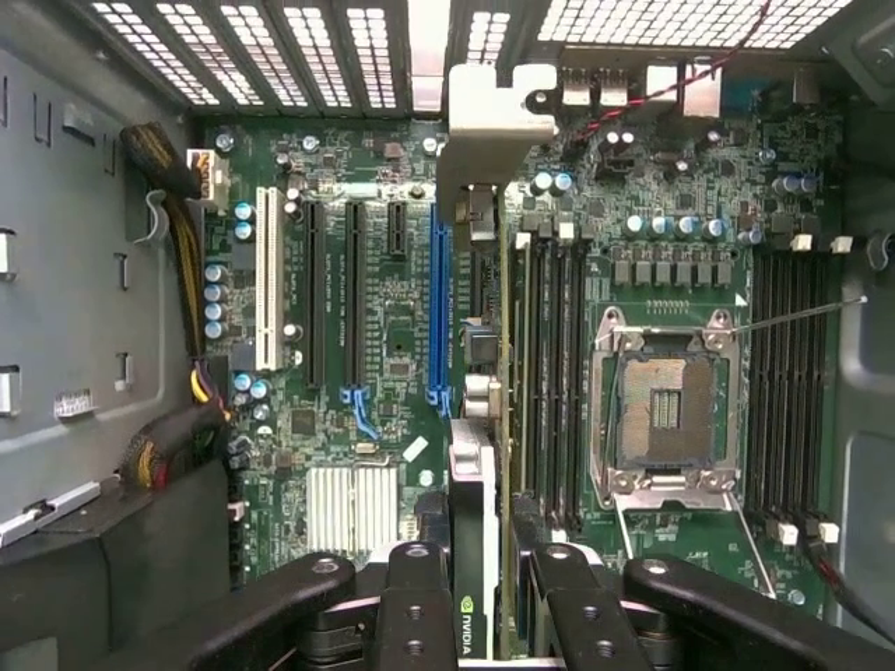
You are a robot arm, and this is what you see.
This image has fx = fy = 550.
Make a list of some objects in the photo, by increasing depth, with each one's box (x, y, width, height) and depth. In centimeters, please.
1. black cable bundle: [120, 123, 84, 235], 19.9 cm
2. black cable bundle: [119, 403, 109, 86], 20.4 cm
3. white pci slot: [255, 187, 30, 183], 25.5 cm
4. black memory slot: [305, 203, 21, 184], 26.3 cm
5. black memory slot: [344, 203, 22, 184], 26.4 cm
6. black memory slot: [387, 201, 21, 58], 26.5 cm
7. blue pcie slot: [427, 204, 25, 213], 26.6 cm
8. black cable bundle: [800, 524, 95, 120], 26.9 cm
9. black memory slot: [509, 247, 20, 244], 27.1 cm
10. green computer motherboard: [206, 110, 636, 479], 27.4 cm
11. black memory slot: [544, 245, 24, 283], 27.5 cm
12. black memory slot: [522, 243, 22, 253], 27.5 cm
13. metal cpu socket: [617, 354, 106, 114], 27.9 cm

